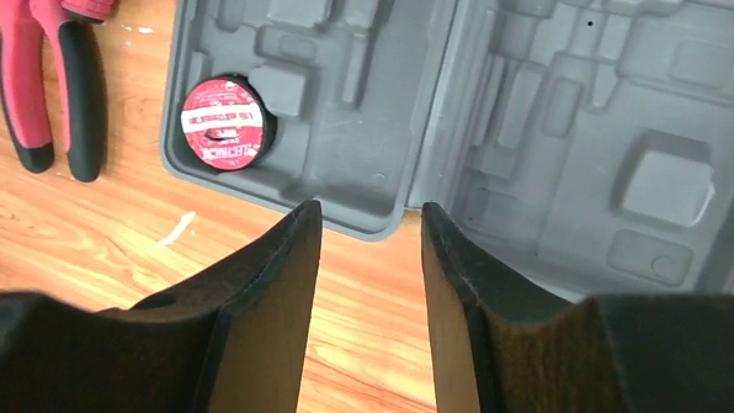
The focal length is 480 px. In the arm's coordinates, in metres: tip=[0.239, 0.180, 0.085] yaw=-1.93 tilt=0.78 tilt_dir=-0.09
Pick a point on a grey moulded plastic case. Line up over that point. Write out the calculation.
Grey moulded plastic case: pixel (537, 47)
Going straight down, the gripper lands at: (405, 185)
Error right in the image ≈ 0.050 m
Error up in the image ≈ 0.055 m
Image right, in the arm's axes = (cos(yaw), sin(yaw)) = (cos(-1.93), sin(-1.93)) = (-0.352, -0.936)
Image up, in the arm's axes = (-sin(yaw), cos(yaw)) = (0.936, -0.352)
Move = error right × image right + error up × image up = 0.050 × (-0.352, -0.936) + 0.055 × (0.936, -0.352) = (0.034, -0.066) m
Target = tip + move = (0.239, 0.180) + (0.034, -0.066) = (0.273, 0.114) m
Length of the move = √(0.034² + (-0.066)²) = 0.074 m
Lined up before moving (within 0.02 m)? 0.074 ≥ 0.02, so no
